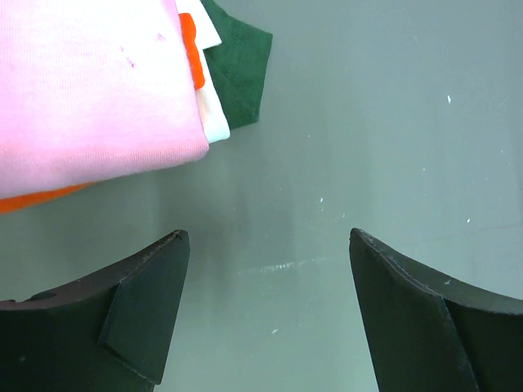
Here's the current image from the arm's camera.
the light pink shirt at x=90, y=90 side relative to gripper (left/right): left
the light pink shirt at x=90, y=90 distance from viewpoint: 10.6 cm
